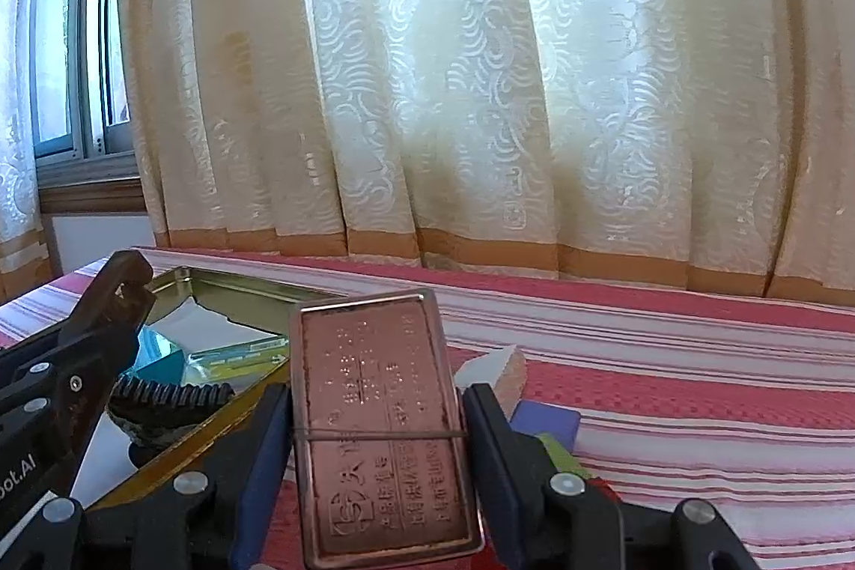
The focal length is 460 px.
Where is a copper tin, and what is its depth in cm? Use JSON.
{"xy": [384, 499], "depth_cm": 9.6}
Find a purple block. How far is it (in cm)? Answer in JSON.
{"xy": [534, 417], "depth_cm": 23.6}
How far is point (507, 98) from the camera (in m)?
0.407
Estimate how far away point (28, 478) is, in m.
0.076
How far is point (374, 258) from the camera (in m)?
0.543
